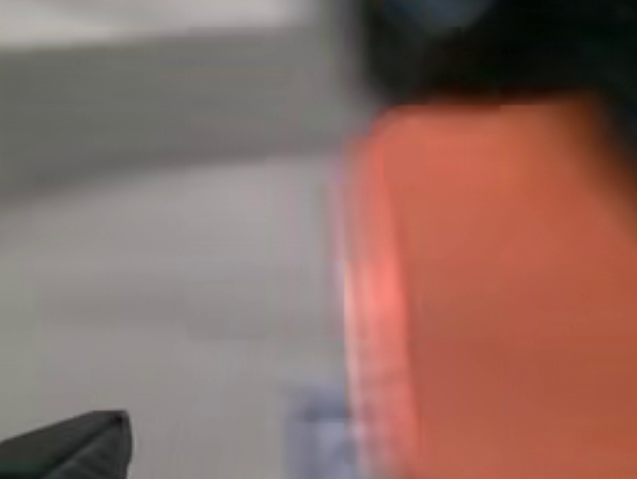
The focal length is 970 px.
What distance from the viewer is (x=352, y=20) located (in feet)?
0.618

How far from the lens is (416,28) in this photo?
0.166 meters

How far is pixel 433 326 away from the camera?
141 millimetres

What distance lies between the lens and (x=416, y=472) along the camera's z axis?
12.9 centimetres

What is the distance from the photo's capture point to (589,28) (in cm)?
16.9

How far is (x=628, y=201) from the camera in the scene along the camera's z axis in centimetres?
15.4

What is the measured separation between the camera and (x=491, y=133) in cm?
16.4

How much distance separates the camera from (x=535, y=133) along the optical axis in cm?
16.3

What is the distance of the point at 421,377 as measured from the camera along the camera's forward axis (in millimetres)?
137
